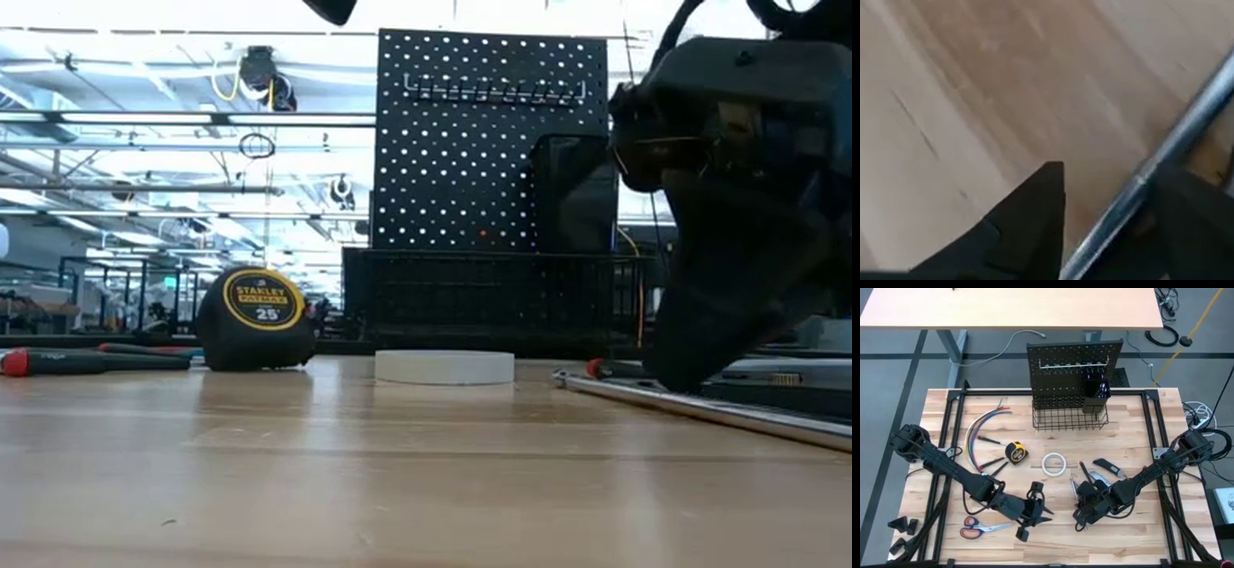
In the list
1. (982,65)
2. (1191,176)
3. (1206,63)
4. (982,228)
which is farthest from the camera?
(982,65)

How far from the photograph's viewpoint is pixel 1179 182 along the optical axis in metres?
0.09

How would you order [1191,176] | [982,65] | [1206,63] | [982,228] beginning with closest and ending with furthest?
[982,228] < [1191,176] < [1206,63] < [982,65]

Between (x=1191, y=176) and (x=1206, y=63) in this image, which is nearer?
(x=1191, y=176)

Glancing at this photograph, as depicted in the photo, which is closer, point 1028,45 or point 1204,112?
point 1204,112

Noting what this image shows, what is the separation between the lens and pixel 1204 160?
0.12 m

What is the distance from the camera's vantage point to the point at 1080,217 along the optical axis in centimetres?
12.6

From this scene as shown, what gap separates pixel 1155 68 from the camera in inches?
4.76

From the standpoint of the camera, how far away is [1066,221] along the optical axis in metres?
0.13

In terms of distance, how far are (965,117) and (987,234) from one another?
75 millimetres

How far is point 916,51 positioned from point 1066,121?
5.6cm

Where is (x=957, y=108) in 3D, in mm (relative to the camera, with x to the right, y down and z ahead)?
(-27, -10, 140)

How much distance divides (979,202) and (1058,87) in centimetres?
4.1

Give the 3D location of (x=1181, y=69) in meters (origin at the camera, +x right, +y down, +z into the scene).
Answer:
(0.036, -0.019, 0.118)

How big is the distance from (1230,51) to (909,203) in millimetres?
103

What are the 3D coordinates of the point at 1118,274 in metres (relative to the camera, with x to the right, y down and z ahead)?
(0.018, 0.033, 0.115)

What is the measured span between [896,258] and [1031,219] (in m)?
0.09

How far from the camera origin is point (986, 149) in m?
0.14

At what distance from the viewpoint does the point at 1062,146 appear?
0.13 metres

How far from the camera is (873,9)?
153 millimetres

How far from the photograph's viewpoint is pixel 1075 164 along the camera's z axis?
12.7 centimetres
